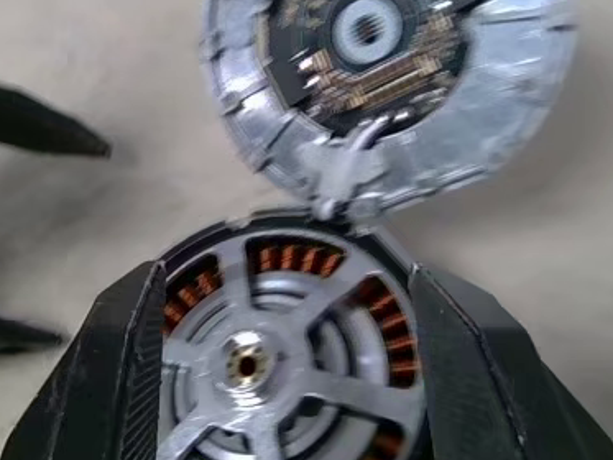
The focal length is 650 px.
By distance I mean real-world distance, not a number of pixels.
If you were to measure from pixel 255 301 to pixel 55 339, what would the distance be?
0.245 ft

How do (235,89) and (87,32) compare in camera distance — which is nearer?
(235,89)

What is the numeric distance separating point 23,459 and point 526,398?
0.173 ft

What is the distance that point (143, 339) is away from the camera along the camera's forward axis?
7.9 centimetres

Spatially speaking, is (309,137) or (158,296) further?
(309,137)

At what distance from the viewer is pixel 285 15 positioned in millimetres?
162

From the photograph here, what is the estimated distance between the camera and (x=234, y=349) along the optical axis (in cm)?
14.9

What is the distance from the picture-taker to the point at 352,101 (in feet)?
0.519

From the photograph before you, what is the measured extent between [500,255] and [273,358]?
0.215 ft

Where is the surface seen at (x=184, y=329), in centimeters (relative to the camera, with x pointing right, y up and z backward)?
(-3.0, -2.4, -15.7)

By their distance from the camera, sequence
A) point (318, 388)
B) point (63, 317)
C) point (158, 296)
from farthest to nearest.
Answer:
1. point (63, 317)
2. point (318, 388)
3. point (158, 296)

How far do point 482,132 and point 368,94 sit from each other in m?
0.028

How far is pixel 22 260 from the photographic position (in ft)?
0.706

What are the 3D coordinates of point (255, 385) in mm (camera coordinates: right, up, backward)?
(-11, -33, -142)

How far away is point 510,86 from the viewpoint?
0.461 ft

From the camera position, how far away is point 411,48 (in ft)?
0.495

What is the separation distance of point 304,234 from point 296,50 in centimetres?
4.6

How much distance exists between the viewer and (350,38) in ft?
0.514

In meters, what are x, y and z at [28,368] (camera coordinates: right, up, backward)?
(-0.085, -0.043, -0.192)

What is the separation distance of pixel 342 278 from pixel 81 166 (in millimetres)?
127

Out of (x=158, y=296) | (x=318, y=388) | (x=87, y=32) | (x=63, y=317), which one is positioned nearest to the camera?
(x=158, y=296)

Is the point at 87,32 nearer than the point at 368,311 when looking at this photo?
No

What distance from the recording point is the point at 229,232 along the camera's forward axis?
0.167m
